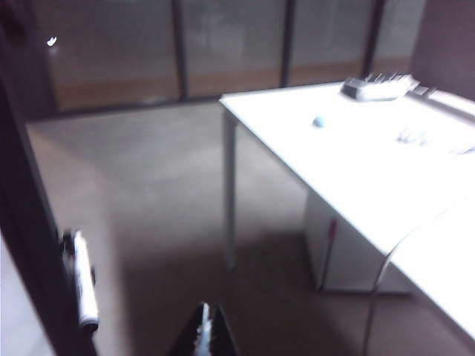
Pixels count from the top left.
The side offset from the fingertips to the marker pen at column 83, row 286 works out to 0.141 m left.
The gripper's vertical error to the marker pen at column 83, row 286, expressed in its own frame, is 0.170 m down.
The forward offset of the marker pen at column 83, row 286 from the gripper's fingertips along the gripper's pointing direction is 0.150 m.
